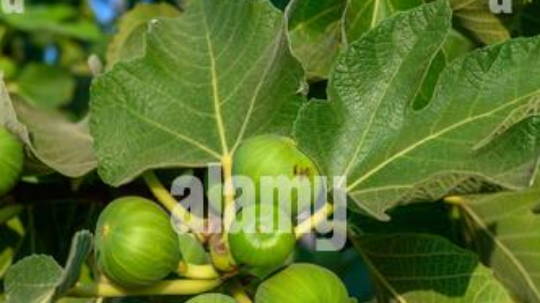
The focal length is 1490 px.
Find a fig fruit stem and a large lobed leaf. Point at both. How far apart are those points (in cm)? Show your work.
Fig fruit stem: at (145, 289), depth ≈ 61.0 cm
Large lobed leaf: at (454, 118), depth ≈ 60.1 cm
Gap across the image ≈ 14.3 cm
Depth gap = 61.0 - 60.1 = 0.9 cm
Straight-line distance = √(gap across the image² + depth gap²) = √(14.3² + 0.9²) = 14.3 cm
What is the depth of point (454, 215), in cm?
80.3
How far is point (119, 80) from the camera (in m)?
0.632
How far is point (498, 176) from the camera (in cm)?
56.4
